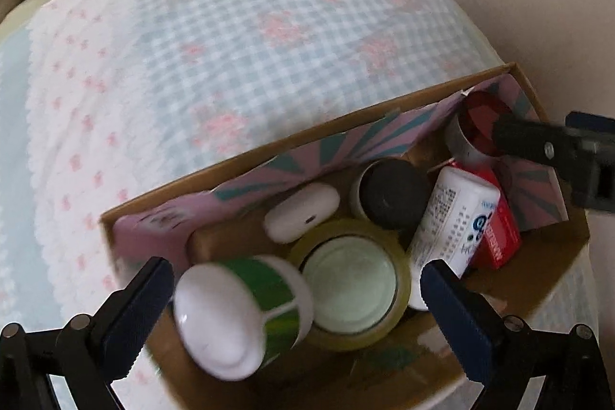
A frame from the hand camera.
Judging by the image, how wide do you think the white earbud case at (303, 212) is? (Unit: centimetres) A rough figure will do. 3 centimetres
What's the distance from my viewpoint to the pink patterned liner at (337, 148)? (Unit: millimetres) 187 millimetres
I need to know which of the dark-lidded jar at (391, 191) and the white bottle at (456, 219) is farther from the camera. the dark-lidded jar
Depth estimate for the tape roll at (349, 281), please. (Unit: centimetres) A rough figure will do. 19 centimetres
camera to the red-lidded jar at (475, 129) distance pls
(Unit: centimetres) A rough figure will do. 19 centimetres
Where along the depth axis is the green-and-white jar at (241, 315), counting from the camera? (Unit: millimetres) 149 millimetres
